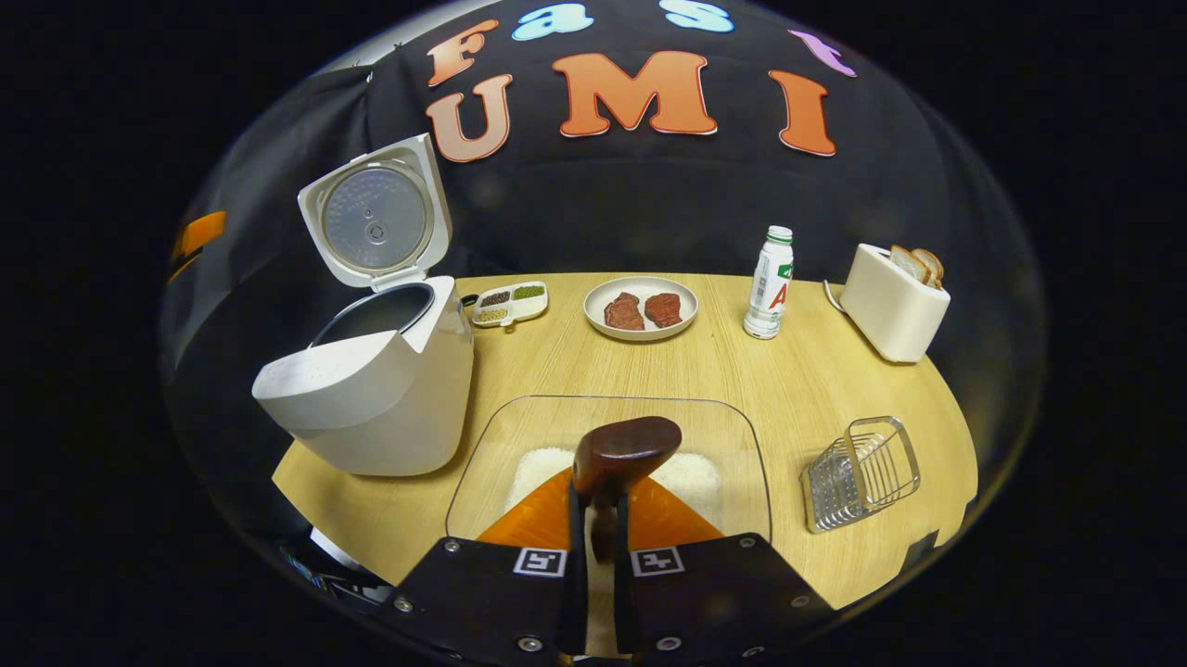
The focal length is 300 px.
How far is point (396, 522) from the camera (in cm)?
21.9
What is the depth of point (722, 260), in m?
0.70
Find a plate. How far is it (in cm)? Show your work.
Location: (644, 285)
Opposite edges: (584, 308), (697, 308)
Size in pixels = 697 - 584 = 113 px
Actual size ≈ 21.4 cm
Depth = focal length * actual size / size in pixels = 300 * 21.4 / 113 = 56.8 cm
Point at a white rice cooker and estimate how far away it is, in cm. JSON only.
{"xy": [364, 395], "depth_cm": 17.6}
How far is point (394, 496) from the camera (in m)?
0.25
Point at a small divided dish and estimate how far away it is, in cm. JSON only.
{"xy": [508, 304], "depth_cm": 64.8}
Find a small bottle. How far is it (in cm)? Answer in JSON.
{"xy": [776, 260], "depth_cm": 36.4}
